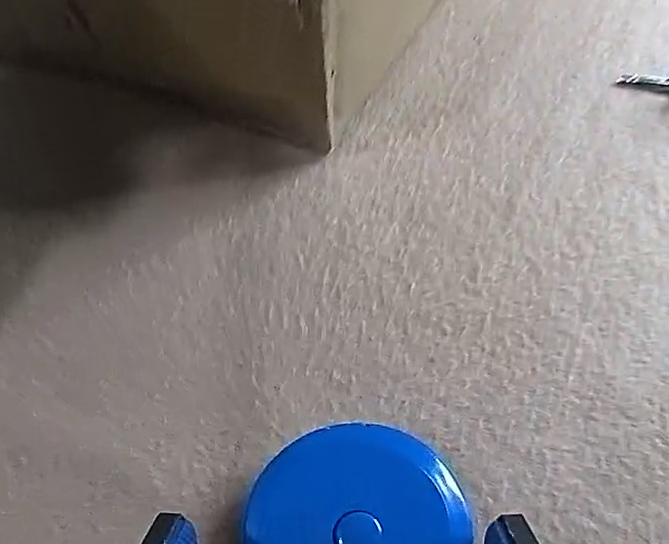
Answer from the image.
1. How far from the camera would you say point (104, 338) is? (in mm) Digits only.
158
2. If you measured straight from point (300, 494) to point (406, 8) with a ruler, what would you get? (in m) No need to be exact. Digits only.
0.15
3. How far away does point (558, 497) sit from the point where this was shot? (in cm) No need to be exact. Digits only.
13
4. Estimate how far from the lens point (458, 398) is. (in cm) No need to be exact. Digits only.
15
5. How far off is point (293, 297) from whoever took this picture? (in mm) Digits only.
162
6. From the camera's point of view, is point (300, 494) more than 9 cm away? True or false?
true
